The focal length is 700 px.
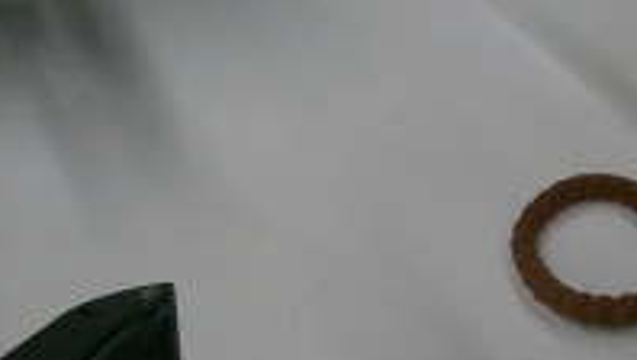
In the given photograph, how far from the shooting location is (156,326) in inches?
3.06

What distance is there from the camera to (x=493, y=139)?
24.0 centimetres

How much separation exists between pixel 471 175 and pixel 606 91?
0.06 metres

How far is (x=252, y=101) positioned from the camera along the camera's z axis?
290 mm

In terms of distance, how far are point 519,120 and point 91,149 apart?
171 millimetres

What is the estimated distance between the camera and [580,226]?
0.682ft

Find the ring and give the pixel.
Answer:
(603, 252)

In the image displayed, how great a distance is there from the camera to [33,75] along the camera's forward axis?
345mm

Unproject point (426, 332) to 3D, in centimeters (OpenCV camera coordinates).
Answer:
(3.2, 4.6, 20.4)

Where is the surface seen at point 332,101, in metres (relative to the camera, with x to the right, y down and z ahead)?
(0.007, -0.030, 0.276)

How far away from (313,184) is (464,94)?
6.4 cm

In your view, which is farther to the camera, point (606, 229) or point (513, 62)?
point (513, 62)

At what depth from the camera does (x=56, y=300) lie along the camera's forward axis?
0.847ft

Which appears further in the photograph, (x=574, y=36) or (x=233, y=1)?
(x=233, y=1)

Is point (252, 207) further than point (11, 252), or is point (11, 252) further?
point (11, 252)

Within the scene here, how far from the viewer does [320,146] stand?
26.4 cm

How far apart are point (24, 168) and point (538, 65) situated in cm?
20.8

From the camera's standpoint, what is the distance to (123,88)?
32.0cm
